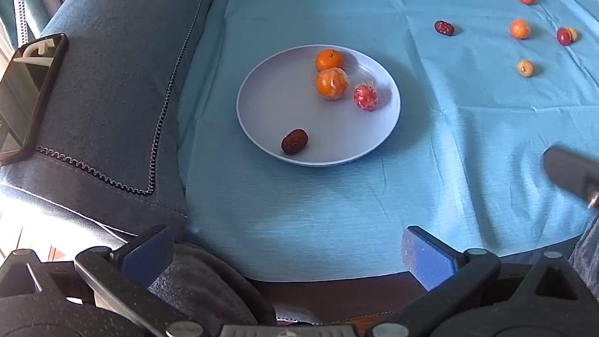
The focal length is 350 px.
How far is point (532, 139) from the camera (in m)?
0.38
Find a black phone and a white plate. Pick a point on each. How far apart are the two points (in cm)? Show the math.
Black phone: at (11, 127), depth ≈ 25.0 cm
White plate: at (277, 98), depth ≈ 45.2 cm
Gap in the image plane ≈ 24.7 cm
Depth gap = 45.2 − 25.0 = 20.2 cm
Straight-line distance = √(gap in the image plane² + depth gap²) = √(24.7² + 20.2²) = 31.9 cm
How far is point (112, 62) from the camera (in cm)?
34.1
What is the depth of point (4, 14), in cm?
67.1
